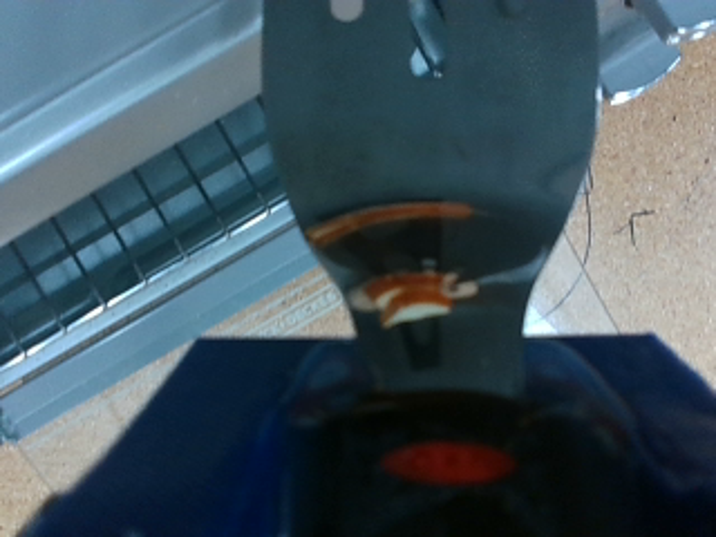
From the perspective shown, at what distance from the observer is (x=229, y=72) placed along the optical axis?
0.519 feet

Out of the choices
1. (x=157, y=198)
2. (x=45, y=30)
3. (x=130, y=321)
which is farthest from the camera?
(x=130, y=321)

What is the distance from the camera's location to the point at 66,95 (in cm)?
15.0

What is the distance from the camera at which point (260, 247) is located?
0.323 meters

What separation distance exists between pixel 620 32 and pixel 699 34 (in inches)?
1.99

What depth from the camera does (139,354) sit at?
329 mm

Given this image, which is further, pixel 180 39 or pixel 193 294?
pixel 193 294

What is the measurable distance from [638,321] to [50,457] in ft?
1.154

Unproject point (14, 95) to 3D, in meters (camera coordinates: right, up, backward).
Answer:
(-0.077, 0.037, -0.149)

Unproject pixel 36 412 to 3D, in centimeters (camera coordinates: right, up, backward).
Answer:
(-15.9, -7.0, -33.0)

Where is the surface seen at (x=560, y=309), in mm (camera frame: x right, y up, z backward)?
(112, -25, -402)

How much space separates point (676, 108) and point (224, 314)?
28.1cm

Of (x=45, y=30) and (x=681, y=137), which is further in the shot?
(x=681, y=137)

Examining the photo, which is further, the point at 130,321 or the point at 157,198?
the point at 130,321

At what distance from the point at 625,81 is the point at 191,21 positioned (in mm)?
194

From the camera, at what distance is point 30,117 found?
0.150 m

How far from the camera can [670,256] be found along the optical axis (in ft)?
1.319

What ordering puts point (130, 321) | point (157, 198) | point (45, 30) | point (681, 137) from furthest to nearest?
point (681, 137) → point (130, 321) → point (157, 198) → point (45, 30)

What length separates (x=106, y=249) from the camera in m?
0.263

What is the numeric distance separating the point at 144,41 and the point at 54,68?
0.066 ft

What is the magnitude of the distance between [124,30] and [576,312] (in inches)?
12.48

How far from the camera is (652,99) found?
1.305 ft

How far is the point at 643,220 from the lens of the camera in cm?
40.1
